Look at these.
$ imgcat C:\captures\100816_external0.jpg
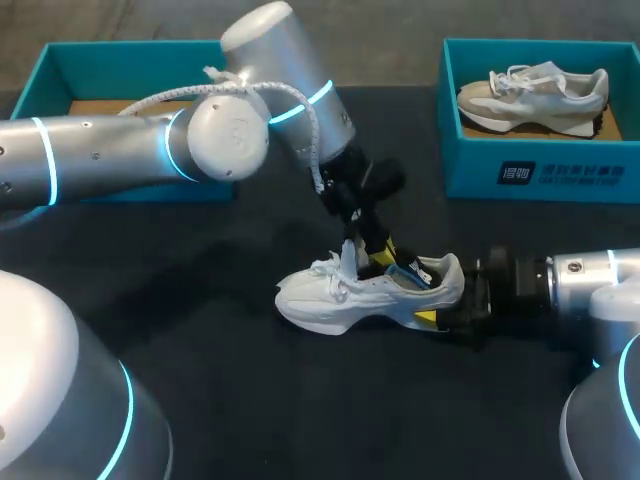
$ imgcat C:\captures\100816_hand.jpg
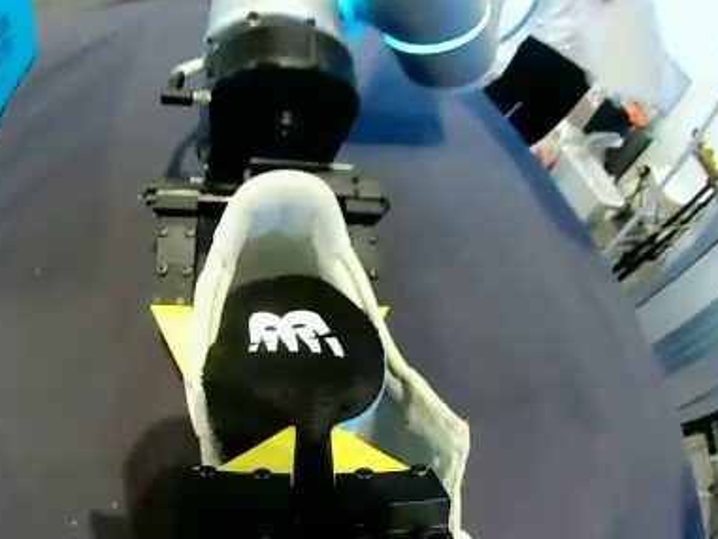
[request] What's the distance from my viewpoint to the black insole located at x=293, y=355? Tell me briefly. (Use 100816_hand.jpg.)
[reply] Around 126mm.
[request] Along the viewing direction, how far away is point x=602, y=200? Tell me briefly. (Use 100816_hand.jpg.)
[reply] Maybe 1779mm.
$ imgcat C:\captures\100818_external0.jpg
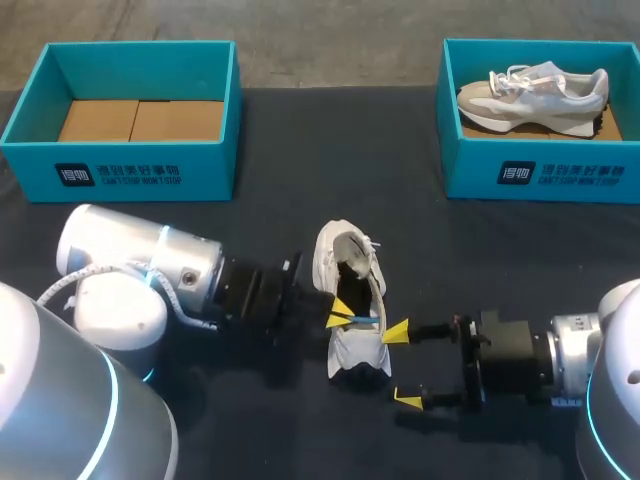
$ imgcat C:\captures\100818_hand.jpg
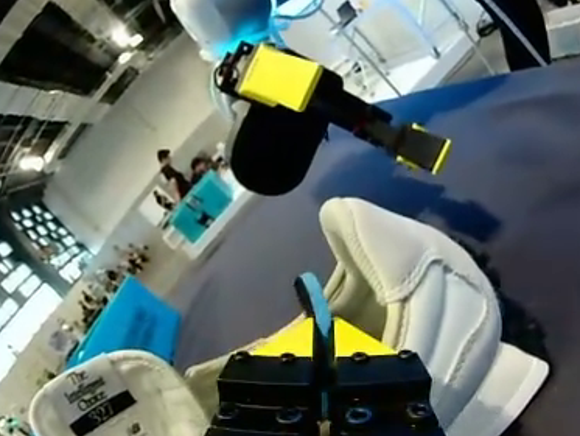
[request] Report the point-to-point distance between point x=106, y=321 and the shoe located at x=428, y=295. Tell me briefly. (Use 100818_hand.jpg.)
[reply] Roughly 518mm in a straight line.
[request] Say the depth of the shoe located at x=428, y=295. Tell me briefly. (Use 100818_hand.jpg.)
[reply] 102mm.
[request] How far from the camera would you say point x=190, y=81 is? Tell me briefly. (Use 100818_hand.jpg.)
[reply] The camera is 5978mm from point x=190, y=81.
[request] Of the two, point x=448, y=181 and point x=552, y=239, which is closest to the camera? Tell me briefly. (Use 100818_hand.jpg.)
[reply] Point x=552, y=239, I think.
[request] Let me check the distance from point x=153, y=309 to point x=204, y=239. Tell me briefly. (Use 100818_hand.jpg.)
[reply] Somewhere around 907mm.
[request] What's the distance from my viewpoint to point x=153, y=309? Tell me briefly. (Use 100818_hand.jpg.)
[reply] I'd say 598mm.
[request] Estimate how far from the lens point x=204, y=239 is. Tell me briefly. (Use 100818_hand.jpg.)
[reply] About 1493mm.
